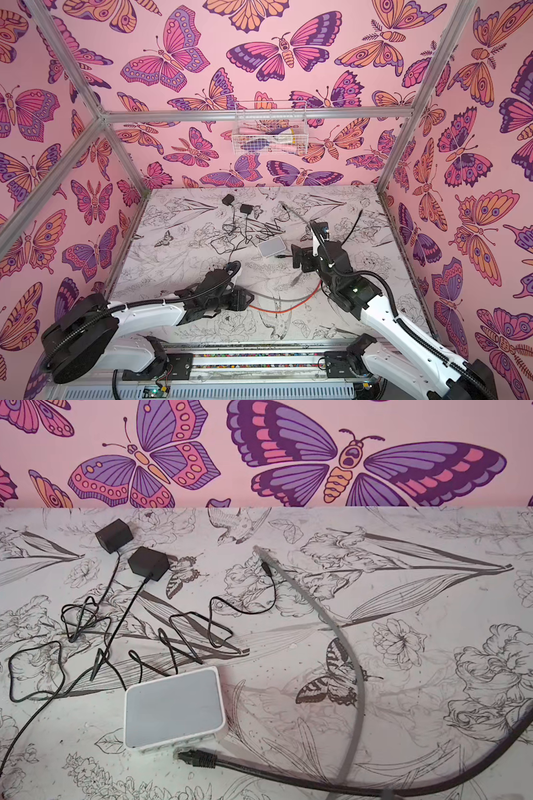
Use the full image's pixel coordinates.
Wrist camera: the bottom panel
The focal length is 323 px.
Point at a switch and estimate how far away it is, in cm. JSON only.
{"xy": [171, 709], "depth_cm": 32.9}
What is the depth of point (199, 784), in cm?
30.4
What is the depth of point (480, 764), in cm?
27.3
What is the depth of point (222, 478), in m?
0.54
